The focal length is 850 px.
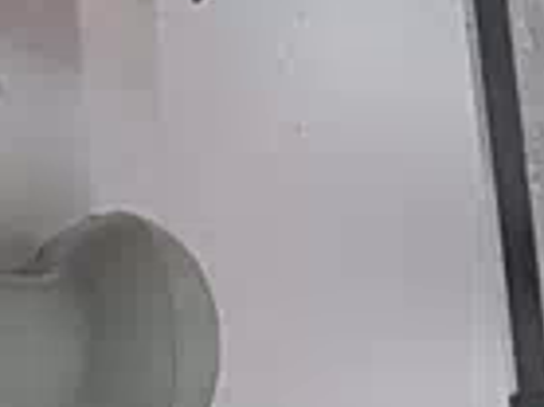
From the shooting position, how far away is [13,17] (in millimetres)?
262

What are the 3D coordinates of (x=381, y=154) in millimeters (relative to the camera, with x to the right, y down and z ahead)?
(54, -24, 447)

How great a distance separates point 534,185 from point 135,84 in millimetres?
2957

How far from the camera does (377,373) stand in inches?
16.14

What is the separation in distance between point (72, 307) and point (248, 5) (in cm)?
20.1

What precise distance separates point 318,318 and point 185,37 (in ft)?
0.438

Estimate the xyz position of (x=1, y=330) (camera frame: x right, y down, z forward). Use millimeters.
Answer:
(-62, 29, 189)

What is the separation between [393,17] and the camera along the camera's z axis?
0.482 metres

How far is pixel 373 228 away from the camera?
42.8 cm

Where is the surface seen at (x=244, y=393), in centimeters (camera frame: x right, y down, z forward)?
(-1.1, 7.3, 32.3)

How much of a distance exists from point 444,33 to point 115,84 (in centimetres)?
29.4

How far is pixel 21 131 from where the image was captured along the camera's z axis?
256 millimetres

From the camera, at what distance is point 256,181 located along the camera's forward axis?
0.352 m

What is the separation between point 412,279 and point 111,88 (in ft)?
0.729

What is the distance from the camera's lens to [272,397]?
1.106 feet

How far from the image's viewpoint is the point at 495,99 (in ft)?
9.504

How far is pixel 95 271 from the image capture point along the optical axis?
20.3cm

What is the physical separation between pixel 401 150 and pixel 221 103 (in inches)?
5.95
